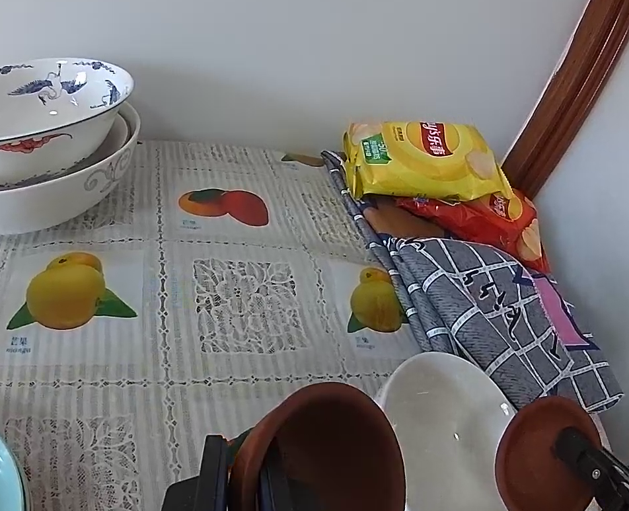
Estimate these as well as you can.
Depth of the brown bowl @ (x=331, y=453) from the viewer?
about 4.9 inches
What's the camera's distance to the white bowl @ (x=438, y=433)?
about 9.9 inches
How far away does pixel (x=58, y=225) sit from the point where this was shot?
about 11.1 inches
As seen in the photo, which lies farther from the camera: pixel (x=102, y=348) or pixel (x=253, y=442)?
pixel (x=102, y=348)
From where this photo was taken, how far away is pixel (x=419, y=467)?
about 9.5 inches
